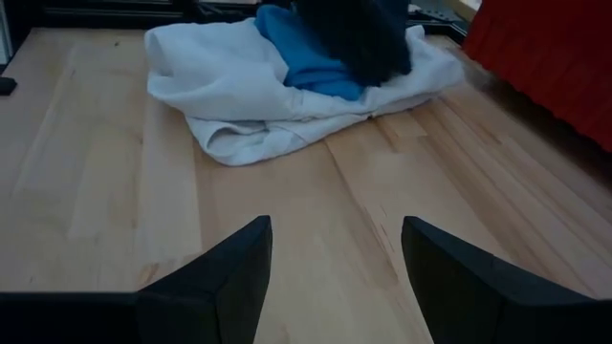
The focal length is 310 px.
- left or right from the jaws to the cloth located at <217, 73>: left
- the cloth located at <217, 73> approach-axis distance ahead of gripper (meters): 0.21
- the cloth located at <217, 73> vertical misalignment, end effector frame (meters): 0.04 up
